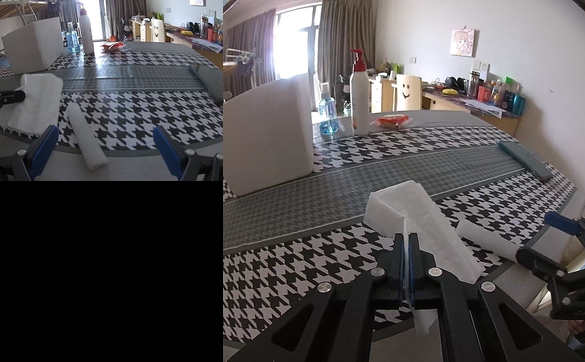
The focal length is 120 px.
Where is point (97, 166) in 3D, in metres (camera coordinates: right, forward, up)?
(-0.014, 0.110, -0.079)

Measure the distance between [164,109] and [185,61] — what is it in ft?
0.84

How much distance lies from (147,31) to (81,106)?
1782mm

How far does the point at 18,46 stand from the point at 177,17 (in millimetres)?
2053

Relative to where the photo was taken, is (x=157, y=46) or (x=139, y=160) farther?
(x=157, y=46)

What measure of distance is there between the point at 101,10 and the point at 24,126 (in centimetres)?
400.9

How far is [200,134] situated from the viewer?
13.1 cm

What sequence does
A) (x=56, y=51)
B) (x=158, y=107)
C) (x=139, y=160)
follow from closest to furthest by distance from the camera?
(x=139, y=160), (x=158, y=107), (x=56, y=51)

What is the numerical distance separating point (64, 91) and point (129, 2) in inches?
150.54

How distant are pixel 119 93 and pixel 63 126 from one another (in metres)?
0.11

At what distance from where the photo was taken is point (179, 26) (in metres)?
1.50

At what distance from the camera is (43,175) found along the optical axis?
100 mm

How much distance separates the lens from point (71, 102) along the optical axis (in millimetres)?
208

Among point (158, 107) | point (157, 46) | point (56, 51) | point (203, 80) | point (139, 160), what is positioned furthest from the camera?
point (157, 46)

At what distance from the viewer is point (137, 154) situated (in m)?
0.12

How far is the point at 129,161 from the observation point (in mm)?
117

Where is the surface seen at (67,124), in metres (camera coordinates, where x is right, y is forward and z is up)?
(-0.064, 0.167, -0.050)

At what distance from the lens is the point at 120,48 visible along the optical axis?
1.487 ft

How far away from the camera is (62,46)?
0.45 metres

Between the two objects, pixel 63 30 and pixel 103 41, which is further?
pixel 103 41

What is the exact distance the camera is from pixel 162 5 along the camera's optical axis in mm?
1887

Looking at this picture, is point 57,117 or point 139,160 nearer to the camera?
point 139,160

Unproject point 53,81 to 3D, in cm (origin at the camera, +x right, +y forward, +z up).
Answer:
(-9.8, 19.1, 1.5)
